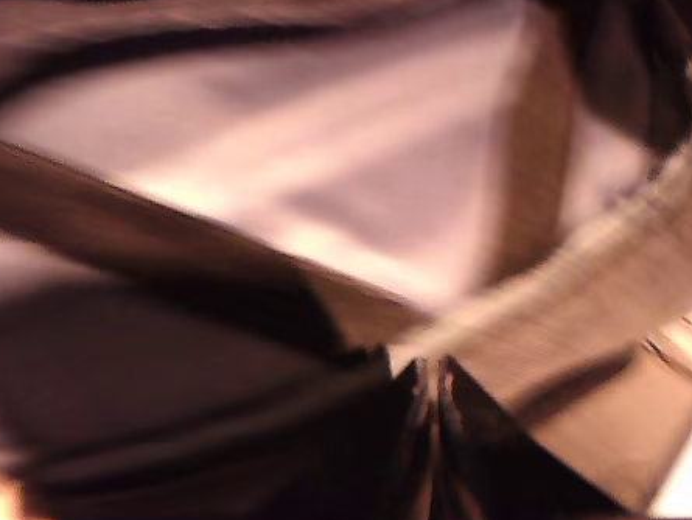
1. depth from camera for the spot at pixel (x=349, y=506)
Report lengths in cm.
8.2 centimetres
2. From the camera's point of view, is the spot at pixel (x=681, y=400) or the spot at pixel (x=467, y=416) farther away?
the spot at pixel (x=681, y=400)
3. Range to the spot at pixel (x=459, y=456), in cm?
10.0 centimetres
4. Measure the straight-line distance from the spot at pixel (x=467, y=416) to the spot at pixel (x=349, y=506). Report lengths in cm.
2.9 centimetres
